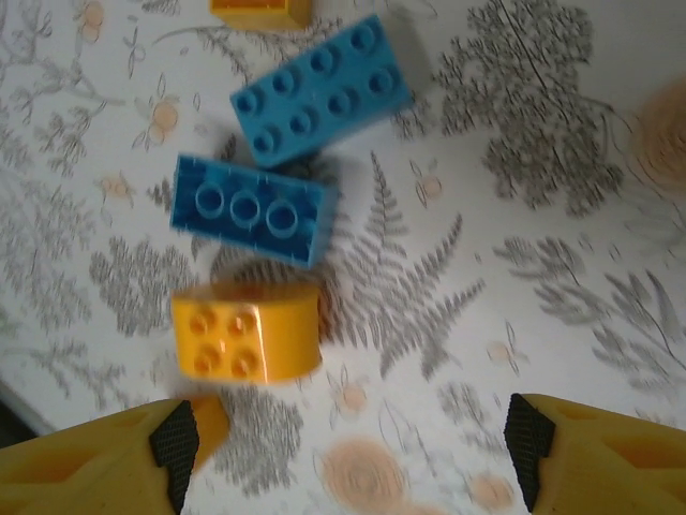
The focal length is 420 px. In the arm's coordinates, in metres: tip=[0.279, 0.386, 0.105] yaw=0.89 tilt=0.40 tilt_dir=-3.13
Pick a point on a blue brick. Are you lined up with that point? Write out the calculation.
Blue brick: pixel (344, 85)
Spot straight below the gripper: (402, 312)
Offset right in the image: about -0.018 m
Offset up in the image: about 0.089 m
Image right, in the arm's axes = (cos(yaw), sin(yaw)) = (cos(0.89), sin(0.89)) = (0.629, 0.777)
Image up, in the arm's axes = (-sin(yaw), cos(yaw)) = (-0.777, 0.629)
Move = offset right * image right + offset up * image up = -0.018 * (0.629, 0.777) + 0.089 * (-0.777, 0.629) = (-0.080, 0.042) m
Target = tip + move = (0.279, 0.386) + (-0.080, 0.042) = (0.199, 0.428) m
Length of the move = sqrt((-0.080)^2 + 0.042^2) = 0.090 m
Lined up (within 0.02 m)? 0.090 >= 0.02, so no
